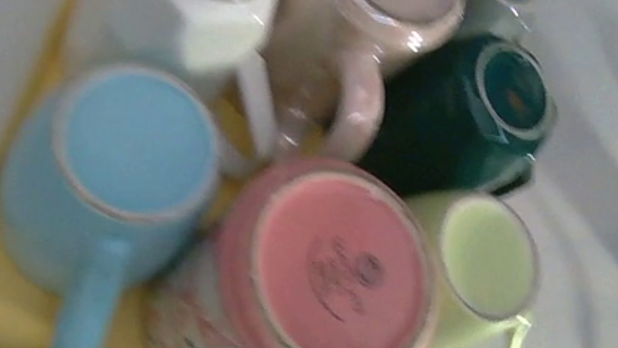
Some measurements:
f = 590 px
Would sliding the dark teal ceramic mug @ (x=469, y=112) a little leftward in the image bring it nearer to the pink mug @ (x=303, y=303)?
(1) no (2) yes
2
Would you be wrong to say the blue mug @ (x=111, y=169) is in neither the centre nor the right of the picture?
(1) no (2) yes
1
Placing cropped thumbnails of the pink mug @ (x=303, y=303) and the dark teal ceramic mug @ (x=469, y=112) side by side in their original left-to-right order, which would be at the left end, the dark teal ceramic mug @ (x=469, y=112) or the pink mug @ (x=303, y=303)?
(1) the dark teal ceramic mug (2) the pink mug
2
